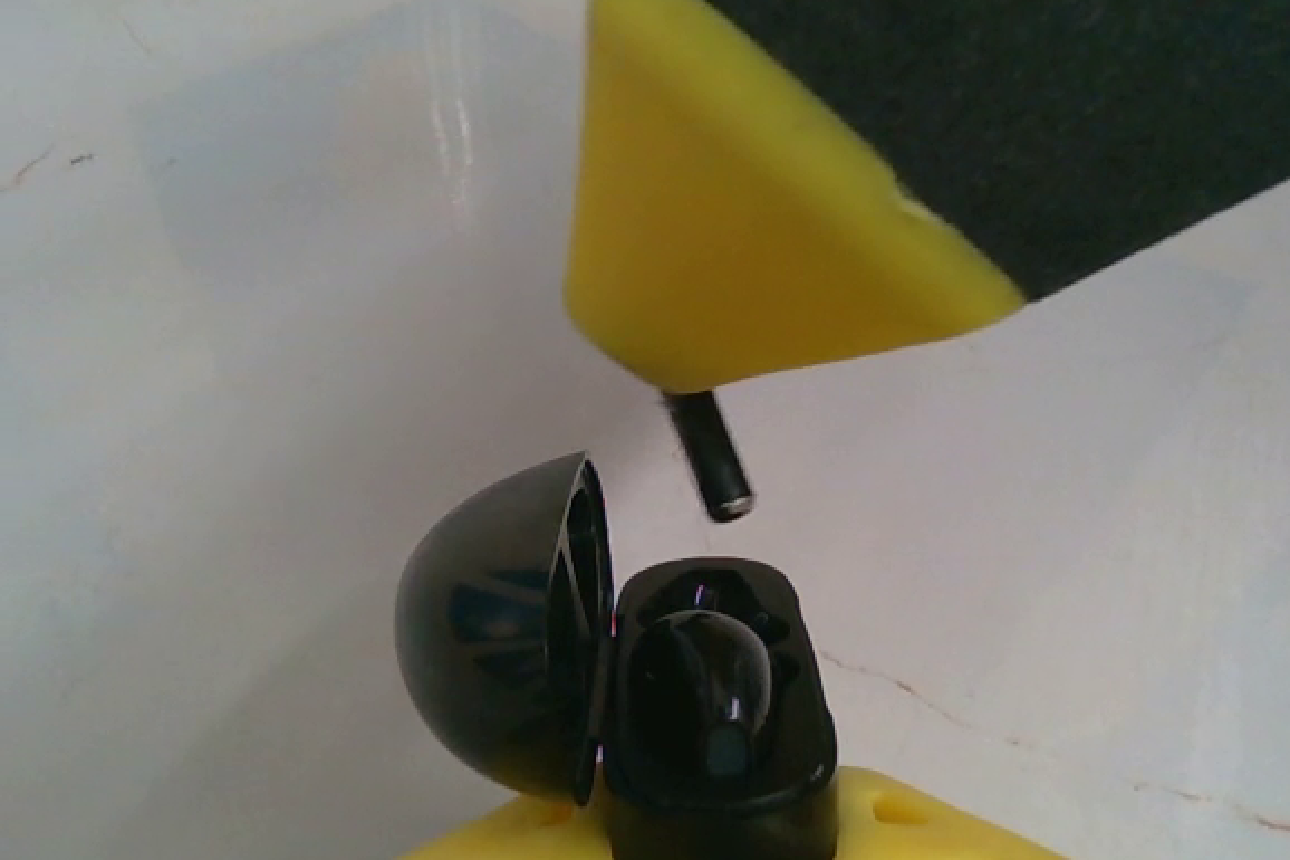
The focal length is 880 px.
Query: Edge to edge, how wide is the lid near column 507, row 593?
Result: 0.020 metres or so.
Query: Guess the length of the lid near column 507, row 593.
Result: Roughly 0.030 metres at its longest.
